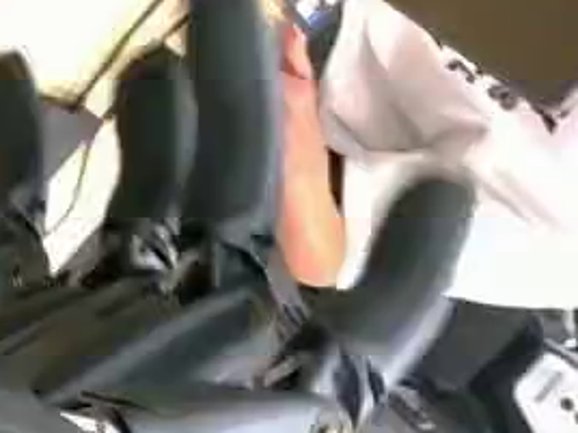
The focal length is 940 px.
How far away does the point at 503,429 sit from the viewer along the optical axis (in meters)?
2.034

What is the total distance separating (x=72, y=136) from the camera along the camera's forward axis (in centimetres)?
63.0

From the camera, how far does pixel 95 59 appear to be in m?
0.605

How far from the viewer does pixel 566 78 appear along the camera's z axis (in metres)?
0.339
